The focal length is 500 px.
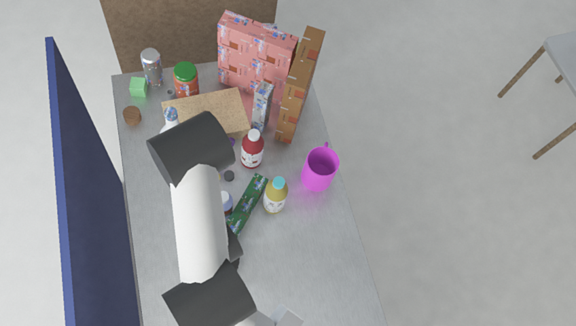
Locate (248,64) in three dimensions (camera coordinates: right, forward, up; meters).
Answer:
(-0.110, 1.424, 0.279)

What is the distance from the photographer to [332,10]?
2.834 m

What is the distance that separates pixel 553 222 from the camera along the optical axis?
243.9 cm

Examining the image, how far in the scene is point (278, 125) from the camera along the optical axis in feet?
4.678

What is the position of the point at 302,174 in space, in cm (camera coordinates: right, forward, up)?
(4.1, 143.1, -3.2)

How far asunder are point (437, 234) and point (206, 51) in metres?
1.326

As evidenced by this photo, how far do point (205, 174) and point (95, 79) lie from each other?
190.9cm

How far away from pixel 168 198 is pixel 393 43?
1.838 meters

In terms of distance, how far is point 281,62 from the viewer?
1.364 metres

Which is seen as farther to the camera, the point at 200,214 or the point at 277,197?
the point at 277,197

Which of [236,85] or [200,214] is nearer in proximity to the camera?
[200,214]

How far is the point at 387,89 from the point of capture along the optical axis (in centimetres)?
265.2

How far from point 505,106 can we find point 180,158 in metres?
2.348

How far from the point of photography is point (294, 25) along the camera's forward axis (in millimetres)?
2758

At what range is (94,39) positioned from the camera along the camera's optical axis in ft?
8.426

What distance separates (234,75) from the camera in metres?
1.498

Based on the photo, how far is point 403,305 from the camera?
218.4 cm

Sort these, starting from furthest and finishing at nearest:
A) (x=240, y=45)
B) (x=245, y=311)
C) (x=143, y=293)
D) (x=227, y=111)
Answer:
(x=227, y=111) → (x=240, y=45) → (x=143, y=293) → (x=245, y=311)

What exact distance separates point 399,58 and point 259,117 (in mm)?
1545

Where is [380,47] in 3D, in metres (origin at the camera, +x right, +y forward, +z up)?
(0.508, 2.763, 0.631)

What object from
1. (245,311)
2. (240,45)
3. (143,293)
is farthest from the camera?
(240,45)

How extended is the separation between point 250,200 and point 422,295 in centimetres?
118.9

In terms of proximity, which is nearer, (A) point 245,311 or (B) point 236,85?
(A) point 245,311
